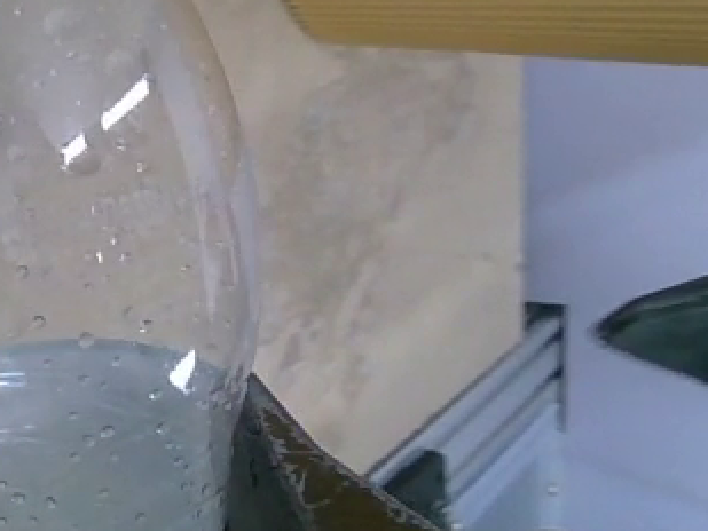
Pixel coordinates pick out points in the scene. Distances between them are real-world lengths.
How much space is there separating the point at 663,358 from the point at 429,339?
1.199ft

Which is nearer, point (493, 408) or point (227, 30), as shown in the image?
point (227, 30)

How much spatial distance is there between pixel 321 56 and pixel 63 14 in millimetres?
391

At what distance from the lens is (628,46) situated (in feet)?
1.27

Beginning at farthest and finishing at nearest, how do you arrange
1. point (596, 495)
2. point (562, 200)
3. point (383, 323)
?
point (596, 495) → point (562, 200) → point (383, 323)

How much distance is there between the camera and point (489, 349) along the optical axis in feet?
2.27

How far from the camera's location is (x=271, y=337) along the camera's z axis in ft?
1.54

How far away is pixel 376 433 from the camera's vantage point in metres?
0.57

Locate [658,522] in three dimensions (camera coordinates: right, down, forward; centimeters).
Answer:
(21.8, 19.1, 80.8)

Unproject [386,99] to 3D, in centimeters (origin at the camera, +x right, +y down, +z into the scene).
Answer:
(1.4, -8.8, 53.6)

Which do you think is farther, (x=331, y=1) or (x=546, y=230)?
(x=546, y=230)

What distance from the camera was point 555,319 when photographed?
785 millimetres

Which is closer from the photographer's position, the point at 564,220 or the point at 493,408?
the point at 493,408

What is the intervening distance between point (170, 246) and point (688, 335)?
168mm

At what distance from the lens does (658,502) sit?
80.3 cm

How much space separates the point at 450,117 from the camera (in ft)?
1.97

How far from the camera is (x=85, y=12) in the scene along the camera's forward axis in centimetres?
9.6

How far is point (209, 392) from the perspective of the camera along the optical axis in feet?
0.38

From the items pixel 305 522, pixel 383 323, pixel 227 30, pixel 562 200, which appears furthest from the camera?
pixel 562 200

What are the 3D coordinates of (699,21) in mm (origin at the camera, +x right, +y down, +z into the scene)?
(112, -82, 360)

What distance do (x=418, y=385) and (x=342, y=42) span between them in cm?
23.1

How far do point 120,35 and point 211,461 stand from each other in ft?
0.17

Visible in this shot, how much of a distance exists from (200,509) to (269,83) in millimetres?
345
